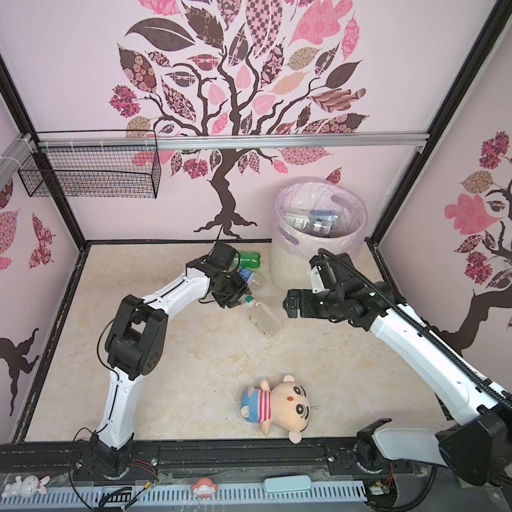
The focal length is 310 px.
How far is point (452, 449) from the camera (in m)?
0.441
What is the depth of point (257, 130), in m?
0.950
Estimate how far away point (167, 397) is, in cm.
86.4
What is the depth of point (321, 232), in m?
0.970
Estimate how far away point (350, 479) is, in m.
0.726
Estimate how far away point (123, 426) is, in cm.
63.2
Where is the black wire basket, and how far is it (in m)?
(122, 164), 0.967 m
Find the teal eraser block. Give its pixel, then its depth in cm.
(302, 481), 69.3 cm
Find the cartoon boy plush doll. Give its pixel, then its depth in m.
(285, 406), 0.763 m
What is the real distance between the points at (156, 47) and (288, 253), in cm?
63.0
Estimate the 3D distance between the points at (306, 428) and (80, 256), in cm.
101.7
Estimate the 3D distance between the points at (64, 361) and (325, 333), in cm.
80.4
